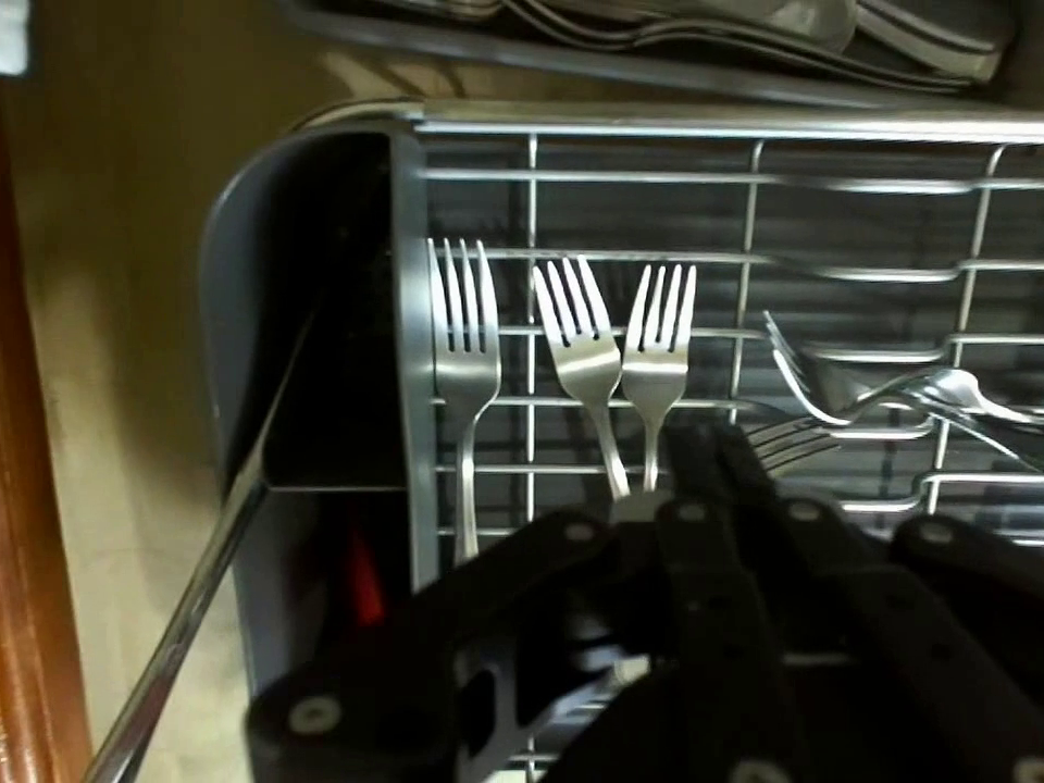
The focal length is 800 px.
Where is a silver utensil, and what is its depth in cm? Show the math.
Position in the image: (585, 355)
Endpoints: (561, 386), (621, 369)
Size in pixels = √((621 − 561)² + (386 − 369)²) = 62 px
Physical size ≈ 2.6 cm
Distance from the camera = focal length × physical size / size in pixels = 800 × 2.6 / 62 = 33.5 cm
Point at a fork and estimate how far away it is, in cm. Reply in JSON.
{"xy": [459, 291], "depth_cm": 31.8}
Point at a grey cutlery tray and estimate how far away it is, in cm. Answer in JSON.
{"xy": [692, 74], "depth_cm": 30.8}
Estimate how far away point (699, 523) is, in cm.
12.4
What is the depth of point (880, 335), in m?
0.340
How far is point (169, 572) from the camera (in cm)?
40.0
